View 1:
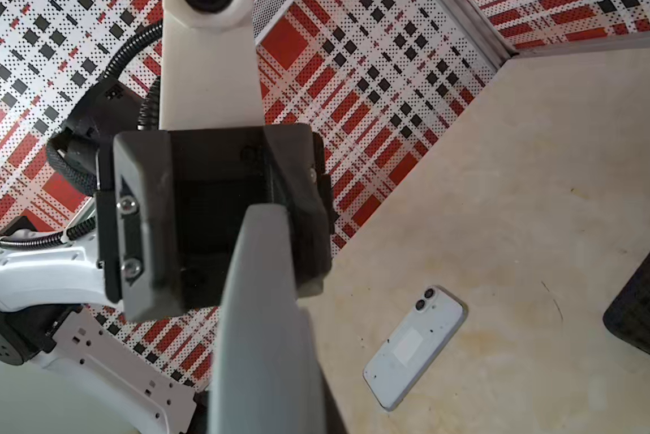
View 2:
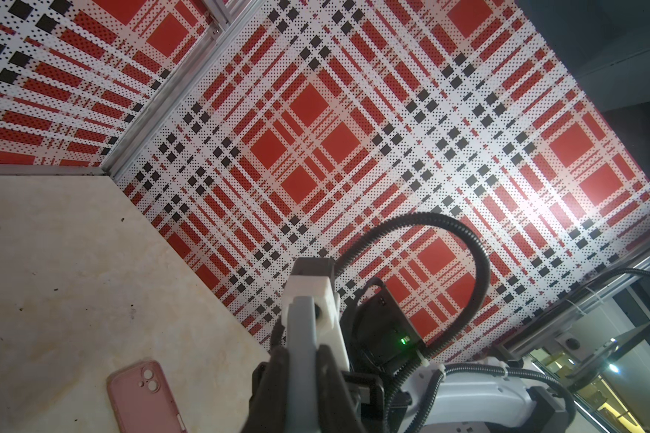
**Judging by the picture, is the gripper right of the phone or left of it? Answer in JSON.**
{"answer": "right"}

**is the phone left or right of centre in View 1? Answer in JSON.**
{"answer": "right"}

